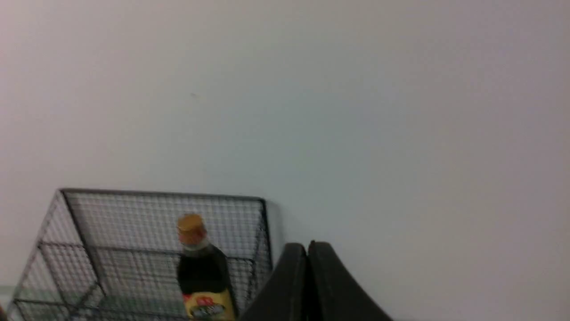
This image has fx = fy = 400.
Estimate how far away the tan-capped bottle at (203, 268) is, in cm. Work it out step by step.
Actual size ≈ 6.6 cm
Endpoints: (177, 274), (227, 263)
Apparent size = √((227 − 177)² + (274 − 263)²) = 51 px
Distance = focal length × actual size ÷ apparent size = 400 × 6.6 ÷ 51 = 51.8 cm
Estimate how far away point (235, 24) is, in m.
0.497
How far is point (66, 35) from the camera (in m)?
0.535
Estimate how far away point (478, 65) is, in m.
0.485
